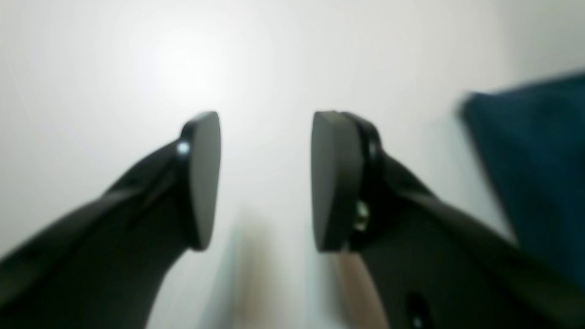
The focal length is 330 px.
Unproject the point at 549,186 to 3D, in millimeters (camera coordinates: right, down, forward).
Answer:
(107, 9, 145)

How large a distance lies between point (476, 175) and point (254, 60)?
126 millimetres

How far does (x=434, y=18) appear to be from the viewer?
18.4cm

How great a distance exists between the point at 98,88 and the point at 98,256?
13.8cm

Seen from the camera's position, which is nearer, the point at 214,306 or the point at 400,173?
the point at 400,173

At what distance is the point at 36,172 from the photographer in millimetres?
156

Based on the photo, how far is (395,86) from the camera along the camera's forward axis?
175mm

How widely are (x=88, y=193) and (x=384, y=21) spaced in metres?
0.179

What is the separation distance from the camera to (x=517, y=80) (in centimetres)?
17.9

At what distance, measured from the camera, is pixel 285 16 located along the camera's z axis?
17.9cm

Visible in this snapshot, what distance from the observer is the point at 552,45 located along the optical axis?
0.185 meters

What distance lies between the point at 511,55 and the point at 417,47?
5.1 cm

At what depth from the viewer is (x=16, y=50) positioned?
0.166m

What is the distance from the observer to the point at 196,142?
0.086m

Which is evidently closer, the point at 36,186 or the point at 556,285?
the point at 556,285

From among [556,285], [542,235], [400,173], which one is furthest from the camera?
[542,235]

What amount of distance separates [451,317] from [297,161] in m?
0.108

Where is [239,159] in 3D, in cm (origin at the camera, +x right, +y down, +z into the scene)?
(-2.7, -0.3, 16.3)

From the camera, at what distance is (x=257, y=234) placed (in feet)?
0.516

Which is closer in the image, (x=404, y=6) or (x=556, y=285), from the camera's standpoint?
(x=556, y=285)

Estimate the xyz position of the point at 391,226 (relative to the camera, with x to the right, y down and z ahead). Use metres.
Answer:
(0.024, 0.015, 0.082)

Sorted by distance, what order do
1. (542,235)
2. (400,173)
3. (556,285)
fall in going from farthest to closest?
(542,235)
(400,173)
(556,285)
